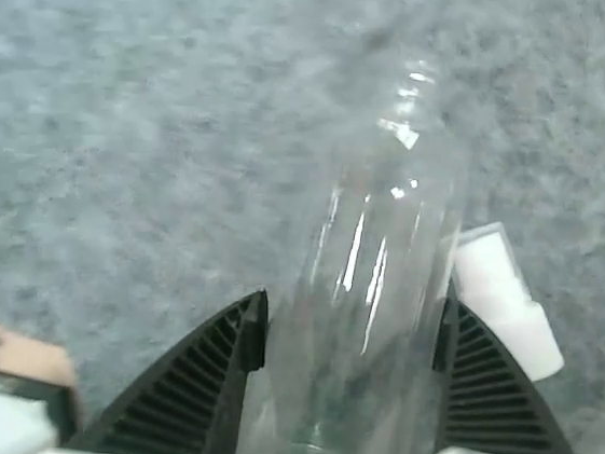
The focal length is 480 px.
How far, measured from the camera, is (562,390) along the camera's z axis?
0.14 metres

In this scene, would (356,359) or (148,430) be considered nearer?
(148,430)

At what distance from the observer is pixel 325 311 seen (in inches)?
5.36

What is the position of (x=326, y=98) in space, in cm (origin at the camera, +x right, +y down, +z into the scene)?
(0.8, -4.2, 16.0)

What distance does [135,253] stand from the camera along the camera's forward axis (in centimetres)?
15.0

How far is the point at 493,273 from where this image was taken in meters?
0.14

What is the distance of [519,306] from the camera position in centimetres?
14.1

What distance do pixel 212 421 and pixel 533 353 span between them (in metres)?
0.10

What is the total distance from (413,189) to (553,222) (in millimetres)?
50

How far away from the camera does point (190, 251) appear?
150 mm

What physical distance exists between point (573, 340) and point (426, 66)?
0.10 m

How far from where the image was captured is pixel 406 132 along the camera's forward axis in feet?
0.52

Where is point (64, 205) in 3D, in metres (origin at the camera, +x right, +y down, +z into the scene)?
(-0.073, -0.007, 0.153)

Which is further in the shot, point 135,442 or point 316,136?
point 316,136

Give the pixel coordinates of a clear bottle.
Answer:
(373, 242)

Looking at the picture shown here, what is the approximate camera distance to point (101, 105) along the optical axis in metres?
0.16

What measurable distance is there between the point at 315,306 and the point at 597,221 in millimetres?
95

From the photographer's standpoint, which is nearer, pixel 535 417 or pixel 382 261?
pixel 535 417
